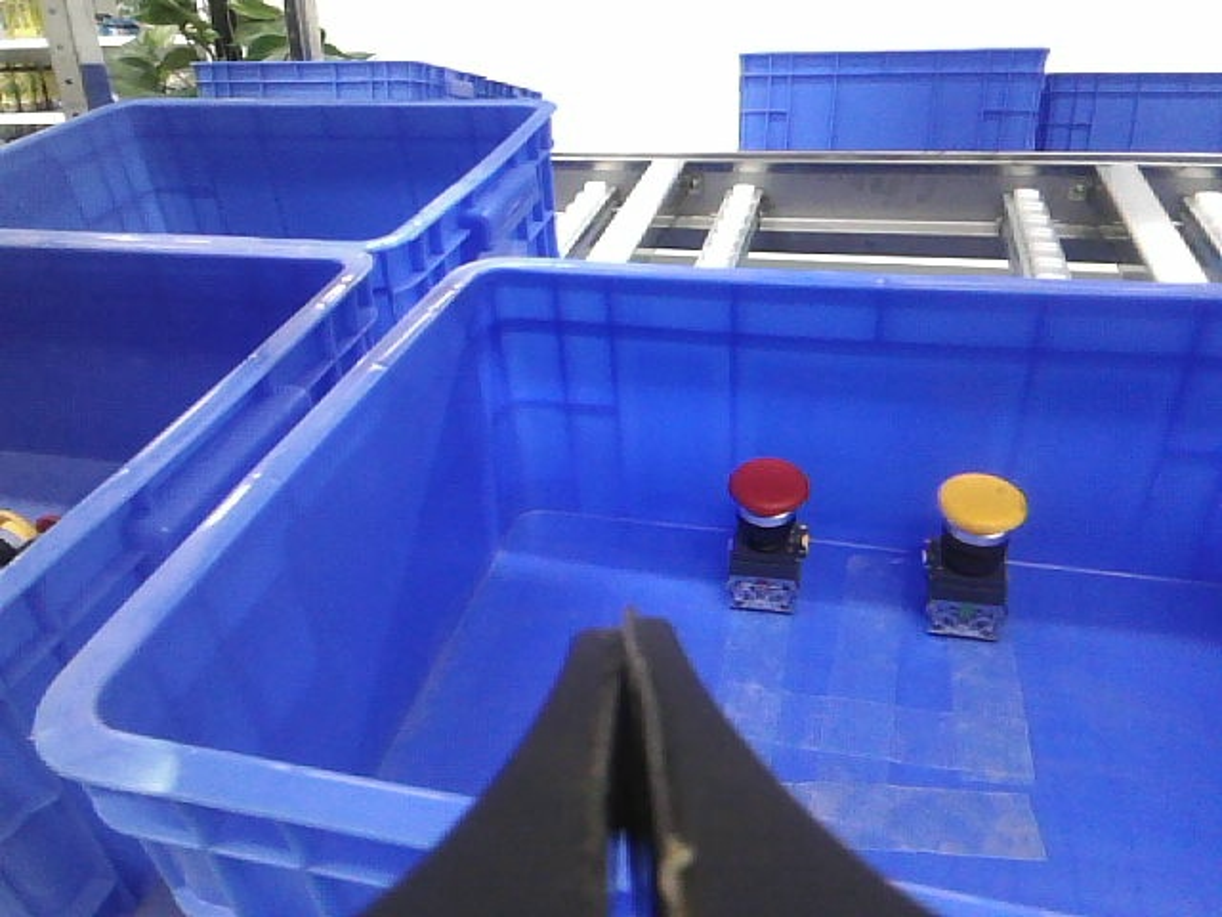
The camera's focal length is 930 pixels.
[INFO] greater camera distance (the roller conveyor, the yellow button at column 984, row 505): roller conveyor
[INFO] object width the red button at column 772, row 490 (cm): 3.6
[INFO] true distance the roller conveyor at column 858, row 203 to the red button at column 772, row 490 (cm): 55.2
